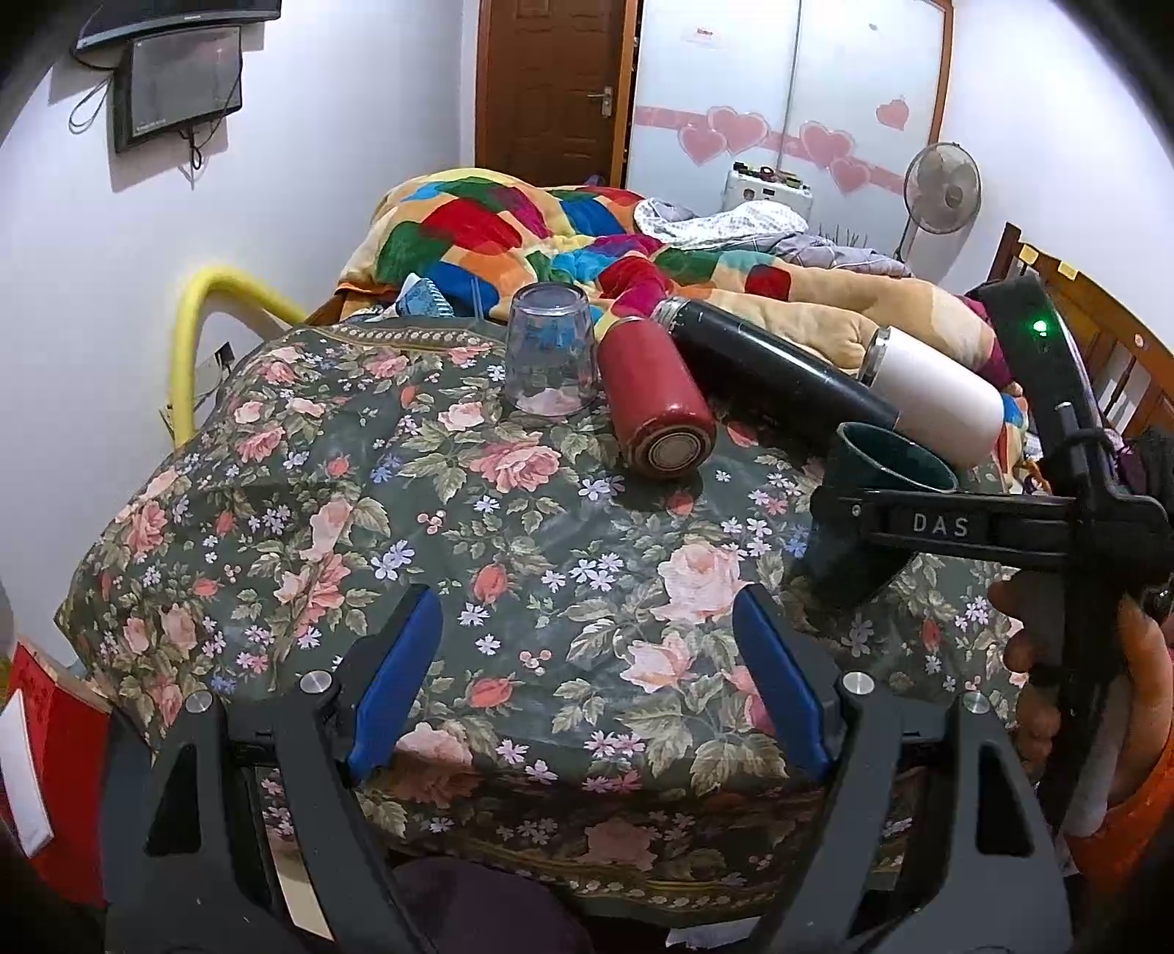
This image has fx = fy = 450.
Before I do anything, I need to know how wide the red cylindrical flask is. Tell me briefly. Probably around 5.6 cm.
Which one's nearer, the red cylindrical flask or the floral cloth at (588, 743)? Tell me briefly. It looks like the floral cloth is nearer.
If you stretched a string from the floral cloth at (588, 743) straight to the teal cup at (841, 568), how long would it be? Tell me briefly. Close to 15.1 cm.
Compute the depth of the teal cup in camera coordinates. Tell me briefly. I'd estimate 20.1 cm.
